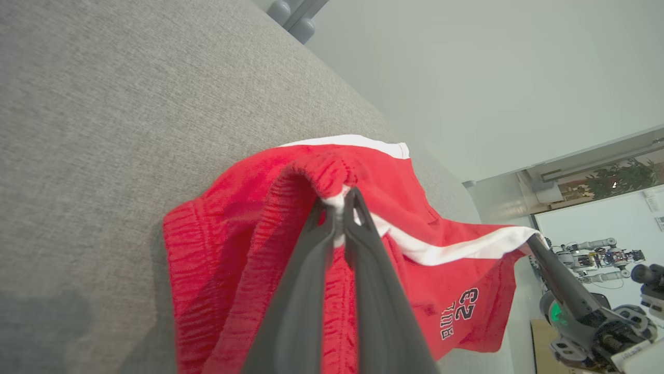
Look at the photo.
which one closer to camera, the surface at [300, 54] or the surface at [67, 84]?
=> Looking at the surface at [300, 54] and the surface at [67, 84], what sits nearer the lens is the surface at [67, 84].
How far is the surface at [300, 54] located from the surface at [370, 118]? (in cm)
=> The surface at [300, 54] and the surface at [370, 118] sit about 12.1 cm from each other.
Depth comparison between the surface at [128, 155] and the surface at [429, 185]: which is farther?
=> Seen from the camera, of the surface at [128, 155] and the surface at [429, 185] the further one is the surface at [429, 185].
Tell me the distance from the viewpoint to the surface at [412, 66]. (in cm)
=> The camera is separated from the surface at [412, 66] by 63.9 cm.
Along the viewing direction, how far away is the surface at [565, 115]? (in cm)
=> The surface at [565, 115] has a depth from the camera of 74.3 cm.
